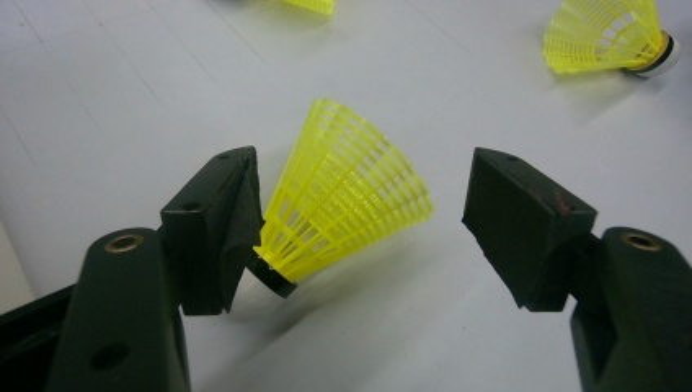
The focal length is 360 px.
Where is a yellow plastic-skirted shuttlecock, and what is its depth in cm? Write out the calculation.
Position in the image: (350, 198)
Edges: (282, 177), (398, 230)
Span in pixels = √((398 − 282)² + (230 − 177)²) = 128 px
Physical span ≈ 4.6 cm
Distance = focal length × physical span ÷ span in pixels = 360 × 4.6 ÷ 128 = 12.9 cm
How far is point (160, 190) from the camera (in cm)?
15.8
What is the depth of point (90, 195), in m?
0.152
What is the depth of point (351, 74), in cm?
21.1
